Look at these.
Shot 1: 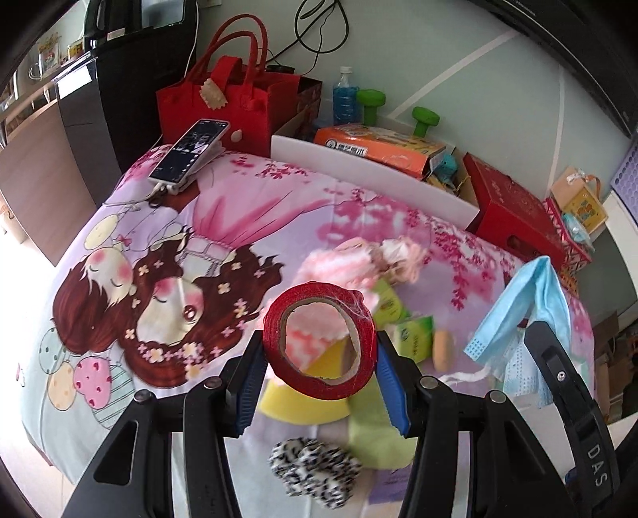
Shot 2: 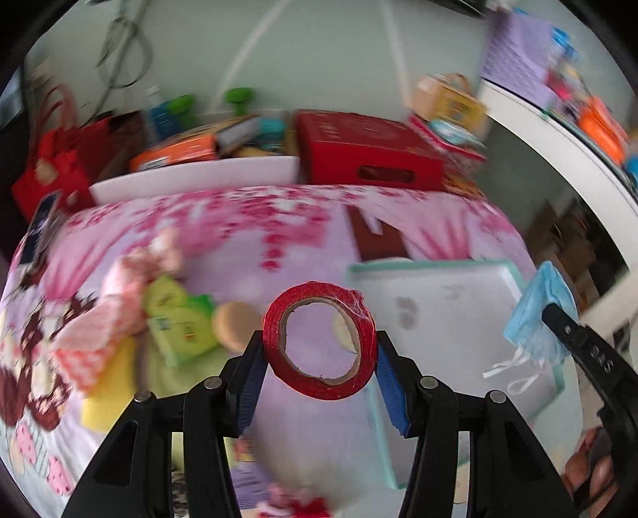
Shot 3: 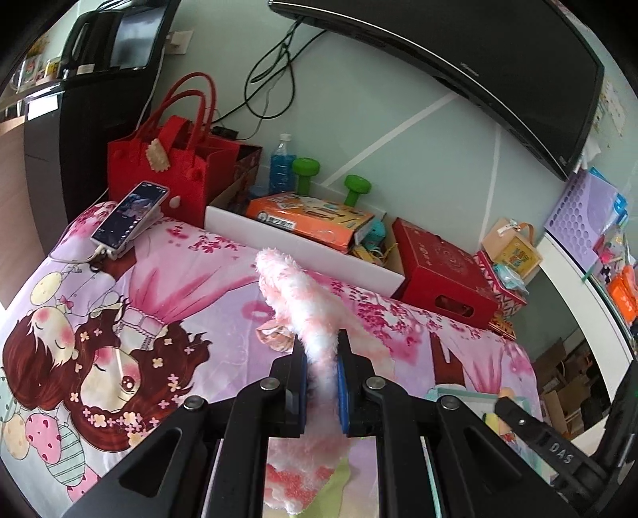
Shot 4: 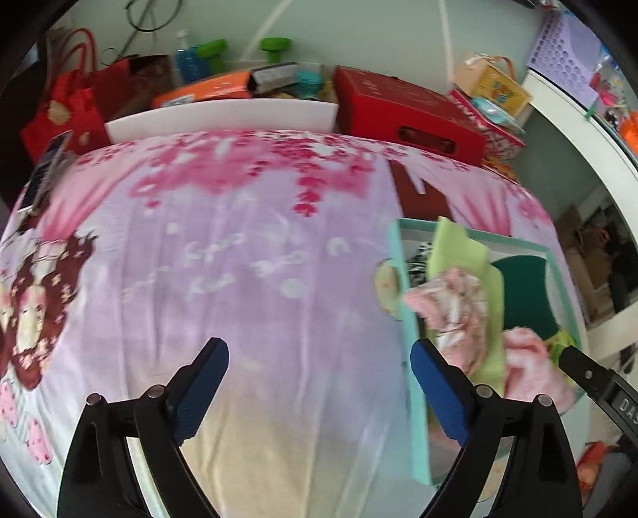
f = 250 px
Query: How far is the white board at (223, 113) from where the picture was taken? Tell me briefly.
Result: It's 29.6 cm away.
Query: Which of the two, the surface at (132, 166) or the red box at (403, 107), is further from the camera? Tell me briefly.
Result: the red box at (403, 107)
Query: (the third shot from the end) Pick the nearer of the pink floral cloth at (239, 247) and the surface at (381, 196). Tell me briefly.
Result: It's the pink floral cloth at (239, 247).
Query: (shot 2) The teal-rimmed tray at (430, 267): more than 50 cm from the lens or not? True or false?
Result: false
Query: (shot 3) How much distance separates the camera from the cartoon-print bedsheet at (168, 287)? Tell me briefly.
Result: About 30.1 cm from the camera.
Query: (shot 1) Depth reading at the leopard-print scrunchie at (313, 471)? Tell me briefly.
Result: I'd estimate 14.1 cm.
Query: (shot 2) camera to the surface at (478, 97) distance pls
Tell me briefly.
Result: Its depth is about 49.8 cm.
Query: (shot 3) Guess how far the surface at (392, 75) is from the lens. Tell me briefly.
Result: Estimated at 46.2 cm.
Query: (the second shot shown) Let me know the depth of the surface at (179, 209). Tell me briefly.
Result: Estimated at 32.4 cm.
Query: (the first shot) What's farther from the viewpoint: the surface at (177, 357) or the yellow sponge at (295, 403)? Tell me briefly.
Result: The farther one is the surface at (177, 357).
